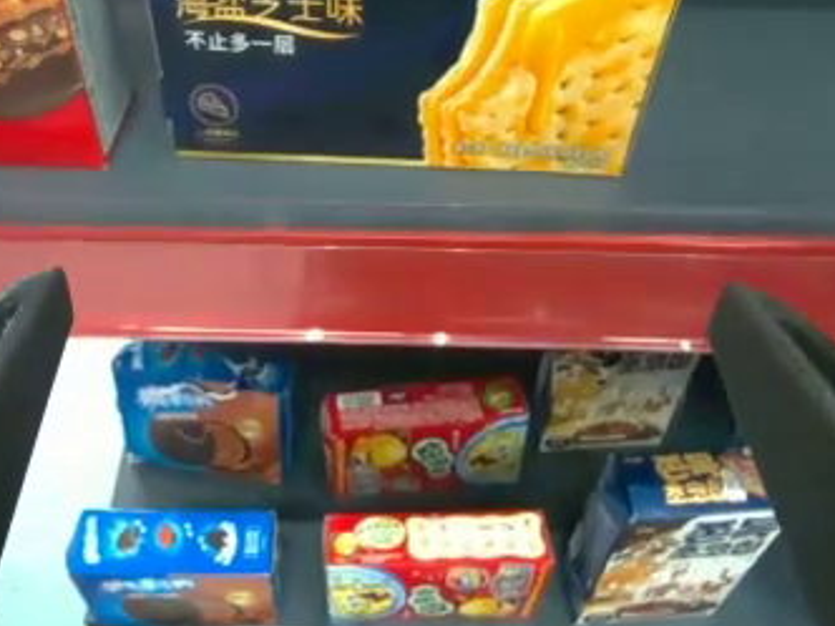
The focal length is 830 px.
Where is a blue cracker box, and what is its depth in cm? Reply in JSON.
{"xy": [169, 569], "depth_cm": 51.7}
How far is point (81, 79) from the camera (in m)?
0.272
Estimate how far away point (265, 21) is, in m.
0.253
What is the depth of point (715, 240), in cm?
27.5
